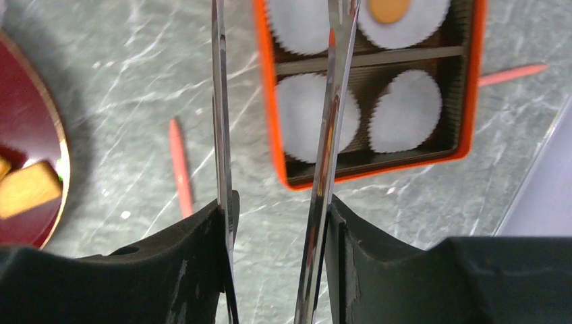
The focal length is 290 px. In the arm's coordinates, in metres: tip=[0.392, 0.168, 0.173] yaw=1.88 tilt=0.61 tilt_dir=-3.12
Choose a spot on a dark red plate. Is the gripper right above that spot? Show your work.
Dark red plate: at (32, 138)
Spot straight below the gripper: (255, 134)
Gap right in the picture: about -0.198 m
Gap up in the picture: about 0.008 m
Picture right, in the arm's axes = (cos(yaw), sin(yaw)) = (cos(1.88), sin(1.88)) = (-0.304, 0.953)
Picture up, in the arm's axes = (-sin(yaw), cos(yaw)) = (-0.953, -0.304)
Move = gap right * picture right + gap up * picture up = -0.198 * (-0.304, 0.953) + 0.008 * (-0.953, -0.304) = (0.053, -0.191) m
Goal = tip + move = (0.392, 0.168) + (0.053, -0.191) = (0.445, -0.023) m
Distance to move = sqrt(0.053^2 + (-0.191)^2) = 0.198 m
Lined up (within 0.02 m)? 0.198 >= 0.02, so no
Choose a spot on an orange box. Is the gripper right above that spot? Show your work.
Orange box: at (449, 52)
Spot straight below the gripper: (255, 134)
Gap right in the picture: about 0.181 m
Gap up in the picture: about 0.082 m
Picture right, in the arm's axes = (cos(yaw), sin(yaw)) = (cos(1.88), sin(1.88)) = (-0.304, 0.953)
Picture up, in the arm's axes = (-sin(yaw), cos(yaw)) = (-0.953, -0.304)
Move = gap right * picture right + gap up * picture up = 0.181 * (-0.304, 0.953) + 0.082 * (-0.953, -0.304) = (-0.133, 0.148) m
Goal = tip + move = (0.392, 0.168) + (-0.133, 0.148) = (0.259, 0.316) m
Distance to move = sqrt((-0.133)^2 + 0.148^2) = 0.199 m
Lined up (within 0.02 m)? 0.199 >= 0.02, so no
